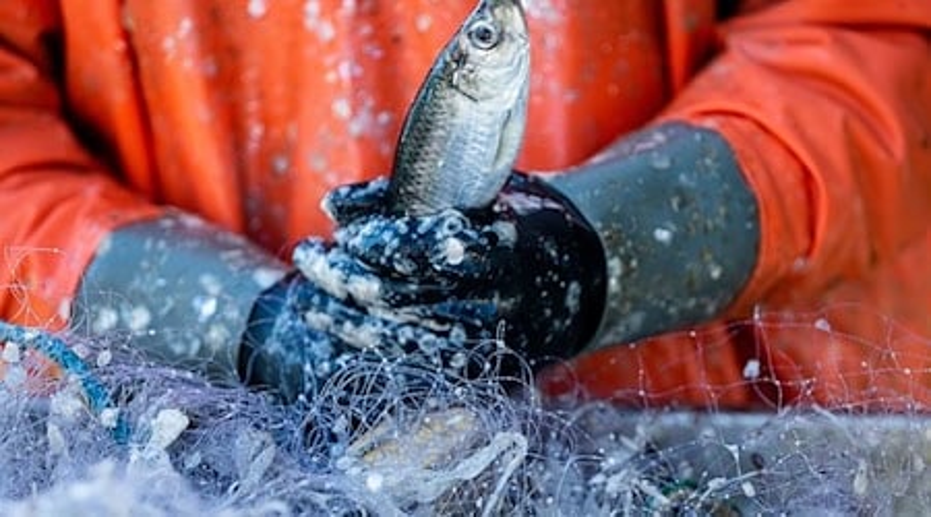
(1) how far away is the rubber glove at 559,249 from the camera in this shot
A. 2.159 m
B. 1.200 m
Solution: B.
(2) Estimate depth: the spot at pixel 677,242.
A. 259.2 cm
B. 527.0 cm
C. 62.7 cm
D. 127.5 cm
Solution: D.
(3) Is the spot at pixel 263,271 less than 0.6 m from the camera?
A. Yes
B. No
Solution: B.
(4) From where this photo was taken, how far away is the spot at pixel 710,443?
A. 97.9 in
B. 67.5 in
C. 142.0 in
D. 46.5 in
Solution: D.
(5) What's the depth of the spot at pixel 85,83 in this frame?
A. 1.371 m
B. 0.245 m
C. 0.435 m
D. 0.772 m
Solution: A.
